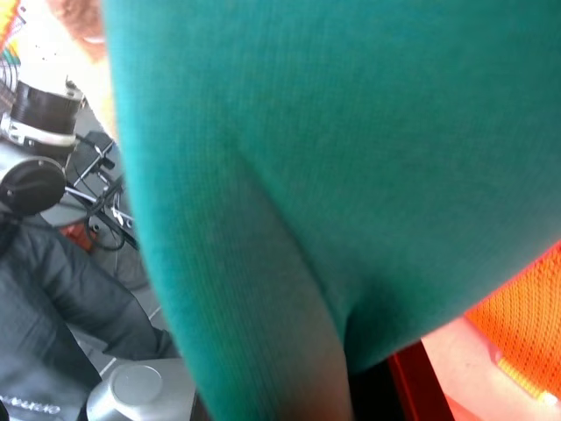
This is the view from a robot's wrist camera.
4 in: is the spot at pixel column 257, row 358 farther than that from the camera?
No

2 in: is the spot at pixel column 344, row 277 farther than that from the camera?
Yes

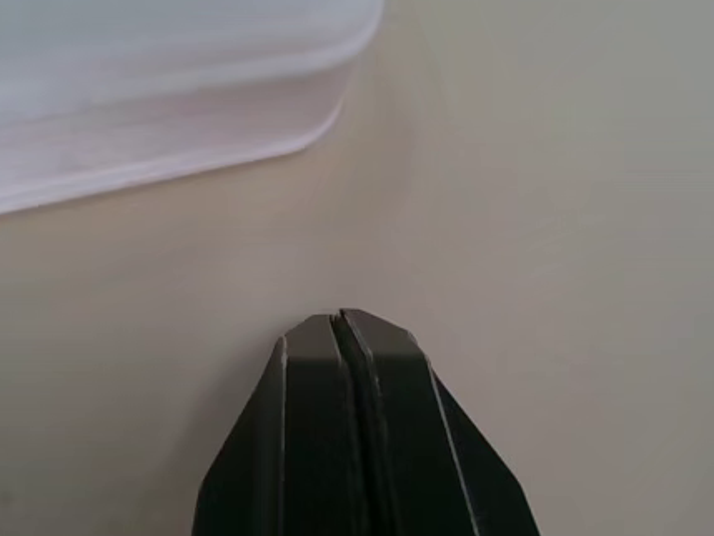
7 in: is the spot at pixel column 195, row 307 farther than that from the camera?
No

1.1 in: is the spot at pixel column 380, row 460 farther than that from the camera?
Yes

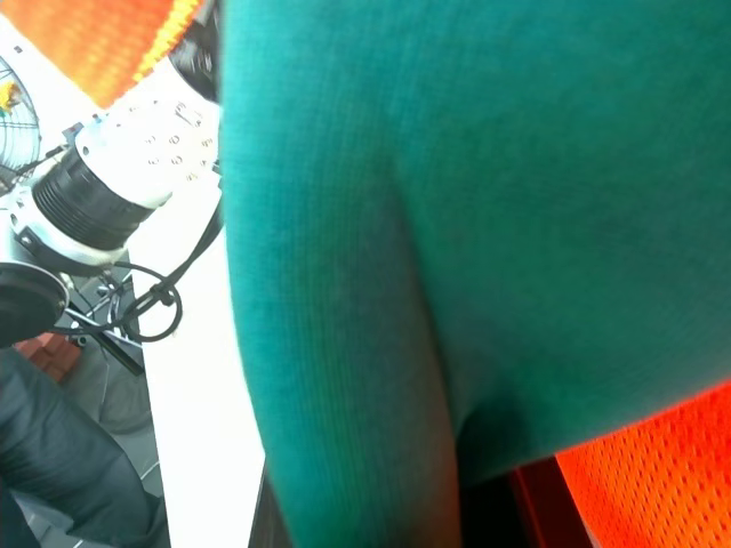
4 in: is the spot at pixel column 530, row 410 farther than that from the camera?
No

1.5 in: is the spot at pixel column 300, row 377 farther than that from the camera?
Yes

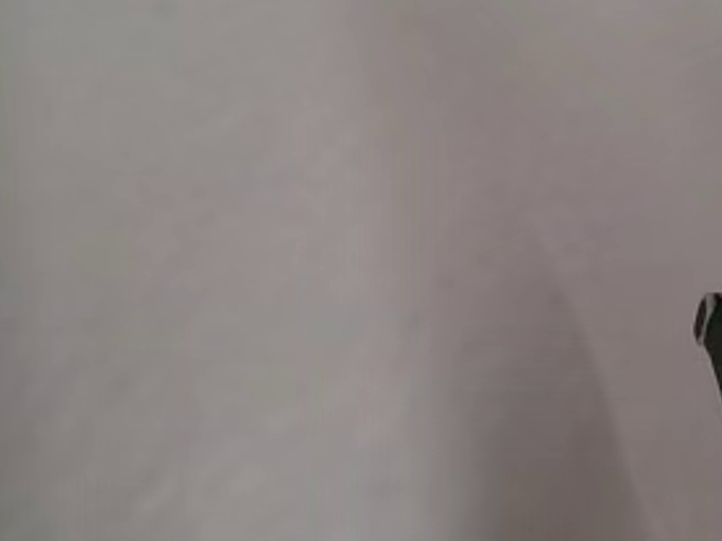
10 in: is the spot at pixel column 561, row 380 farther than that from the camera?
No

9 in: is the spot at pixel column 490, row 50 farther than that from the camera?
No

